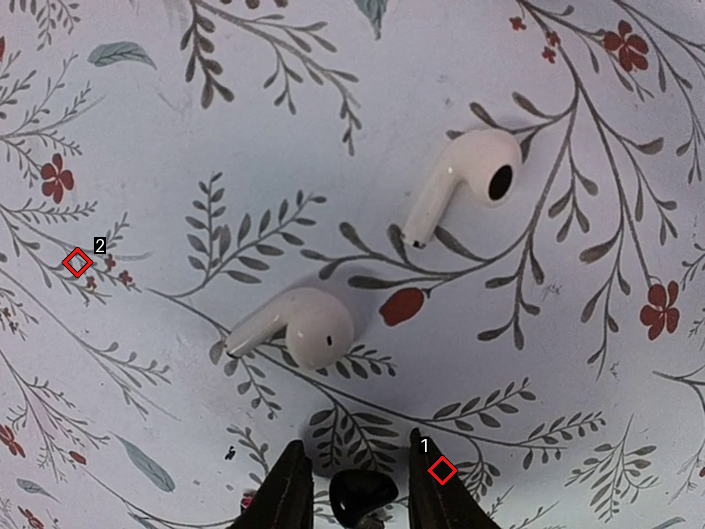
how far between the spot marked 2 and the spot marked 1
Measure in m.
0.109
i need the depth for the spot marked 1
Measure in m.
0.074
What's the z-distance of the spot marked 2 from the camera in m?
0.087
